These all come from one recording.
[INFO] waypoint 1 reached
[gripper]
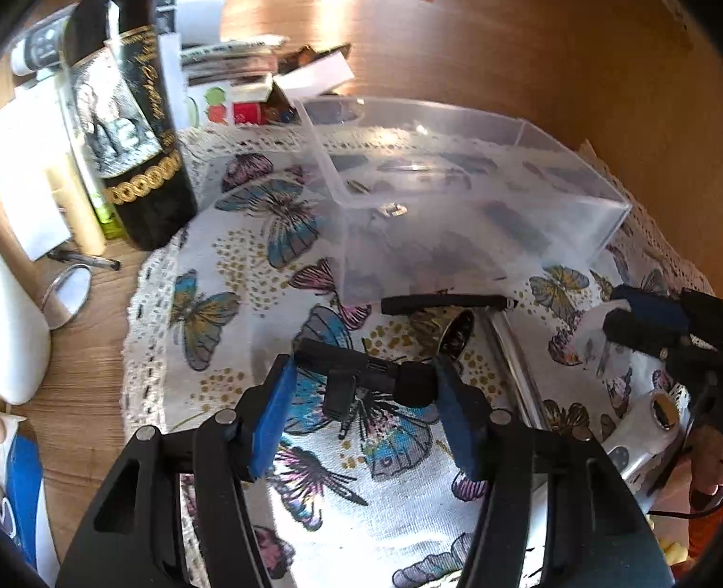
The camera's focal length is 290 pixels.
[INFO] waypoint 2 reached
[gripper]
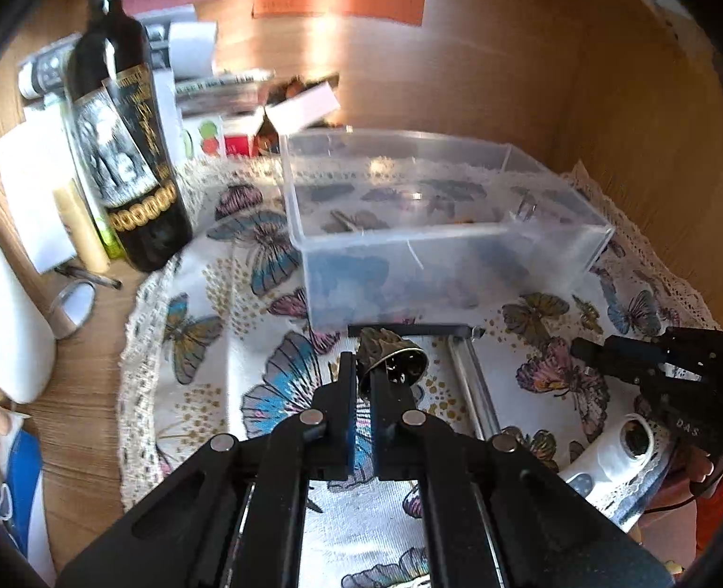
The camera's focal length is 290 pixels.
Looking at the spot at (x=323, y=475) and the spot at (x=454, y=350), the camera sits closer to the spot at (x=323, y=475).
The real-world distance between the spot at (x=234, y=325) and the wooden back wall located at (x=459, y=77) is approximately 41.4 centimeters.
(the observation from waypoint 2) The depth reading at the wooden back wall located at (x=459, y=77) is 30.8 centimeters.
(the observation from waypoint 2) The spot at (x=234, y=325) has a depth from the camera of 16.9 centimeters.
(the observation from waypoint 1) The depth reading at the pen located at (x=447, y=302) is 15.9 centimeters.
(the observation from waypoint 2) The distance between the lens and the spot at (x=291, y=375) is 15.2 centimeters.
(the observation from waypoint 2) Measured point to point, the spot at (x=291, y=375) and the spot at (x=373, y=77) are 35.3 centimeters apart.
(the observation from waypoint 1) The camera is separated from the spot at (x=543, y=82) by 31.6 centimeters.
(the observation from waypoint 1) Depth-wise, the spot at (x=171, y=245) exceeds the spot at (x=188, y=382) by 5.4 centimeters.
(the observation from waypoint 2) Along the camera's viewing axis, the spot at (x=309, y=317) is 16.2 centimeters out.
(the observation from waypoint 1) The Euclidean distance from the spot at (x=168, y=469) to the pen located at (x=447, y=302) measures 15.2 centimeters.
